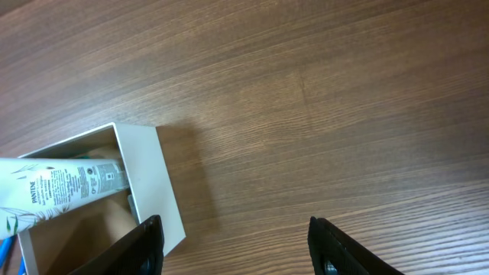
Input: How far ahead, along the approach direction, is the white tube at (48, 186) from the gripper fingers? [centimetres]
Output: 12.0
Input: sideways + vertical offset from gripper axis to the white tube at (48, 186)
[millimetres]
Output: 186 left, then 70 down
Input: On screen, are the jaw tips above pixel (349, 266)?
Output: yes
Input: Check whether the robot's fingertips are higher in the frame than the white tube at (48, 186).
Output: no
